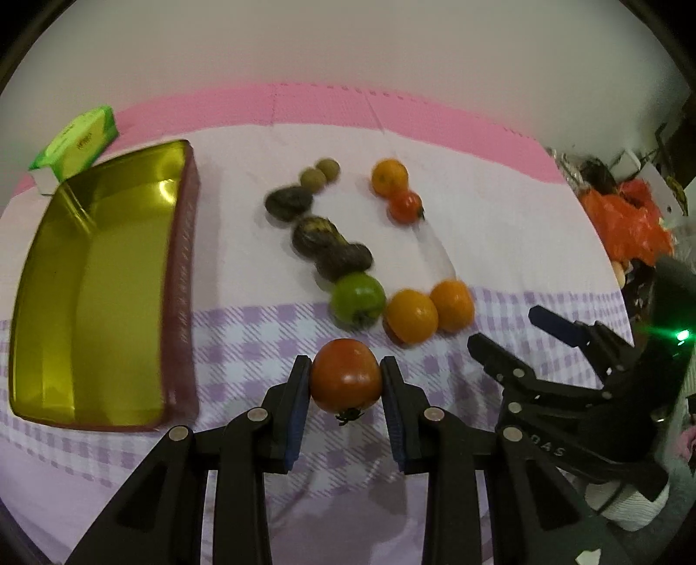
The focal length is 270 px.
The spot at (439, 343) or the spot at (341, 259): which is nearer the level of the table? the spot at (439, 343)
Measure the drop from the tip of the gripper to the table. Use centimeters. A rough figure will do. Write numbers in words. five centimetres
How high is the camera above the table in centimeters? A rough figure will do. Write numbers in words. eighteen centimetres
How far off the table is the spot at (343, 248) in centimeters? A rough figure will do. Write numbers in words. three centimetres
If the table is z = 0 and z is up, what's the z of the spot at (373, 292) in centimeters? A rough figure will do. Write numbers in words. three centimetres
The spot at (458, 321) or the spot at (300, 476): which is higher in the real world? the spot at (458, 321)
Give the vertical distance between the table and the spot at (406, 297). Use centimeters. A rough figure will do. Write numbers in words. three centimetres
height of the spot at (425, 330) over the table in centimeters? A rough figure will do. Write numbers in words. two centimetres
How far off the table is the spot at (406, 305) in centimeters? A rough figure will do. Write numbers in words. three centimetres
